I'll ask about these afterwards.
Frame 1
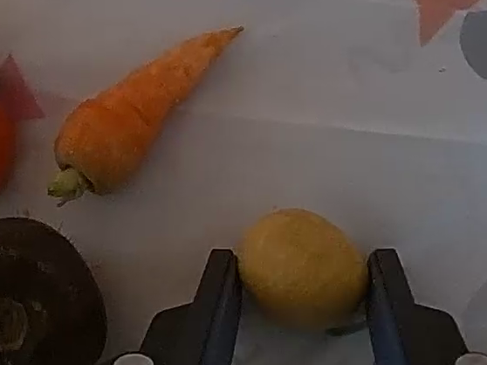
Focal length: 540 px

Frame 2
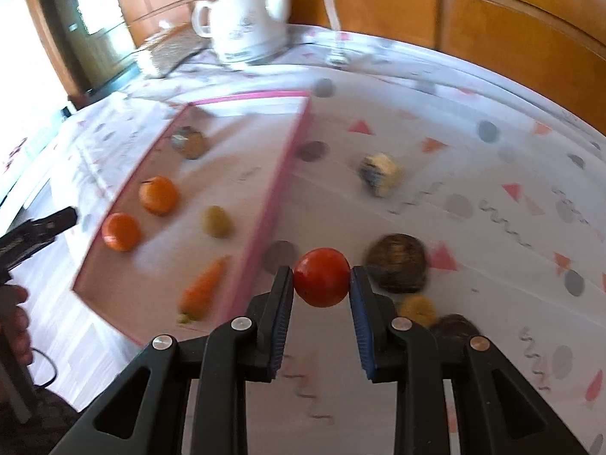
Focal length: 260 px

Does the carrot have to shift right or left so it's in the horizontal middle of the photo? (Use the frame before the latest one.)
Right.
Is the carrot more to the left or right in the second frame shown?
Left.
